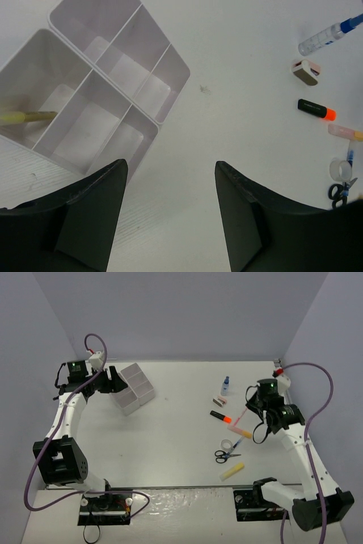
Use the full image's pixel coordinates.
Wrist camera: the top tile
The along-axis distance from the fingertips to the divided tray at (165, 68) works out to 20.4 cm.
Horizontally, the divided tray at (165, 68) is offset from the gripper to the left.
